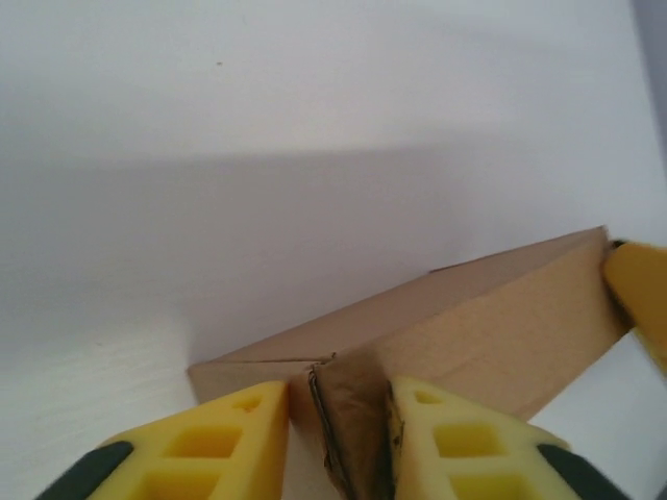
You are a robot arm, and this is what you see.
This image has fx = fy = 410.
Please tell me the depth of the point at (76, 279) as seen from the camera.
14.3 cm
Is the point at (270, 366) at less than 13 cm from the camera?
Yes
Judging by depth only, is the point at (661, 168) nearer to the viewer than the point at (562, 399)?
No
